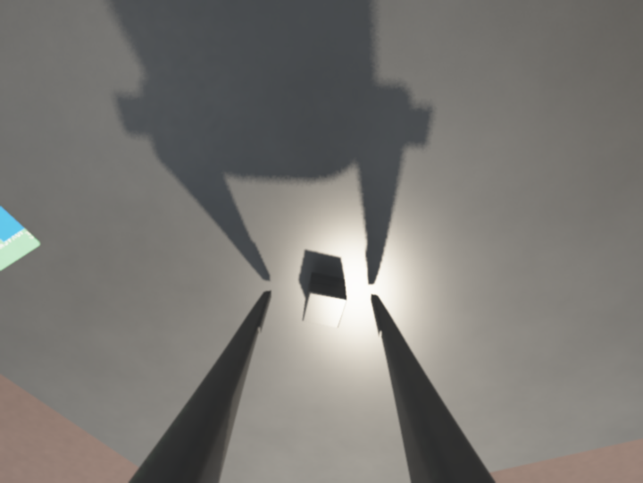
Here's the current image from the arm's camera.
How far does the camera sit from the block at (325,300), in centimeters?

16.8

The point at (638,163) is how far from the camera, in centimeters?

15.1

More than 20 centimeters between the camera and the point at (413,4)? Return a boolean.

false

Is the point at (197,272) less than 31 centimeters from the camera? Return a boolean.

true

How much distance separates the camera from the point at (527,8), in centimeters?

12.3

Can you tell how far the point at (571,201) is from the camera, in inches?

6.4

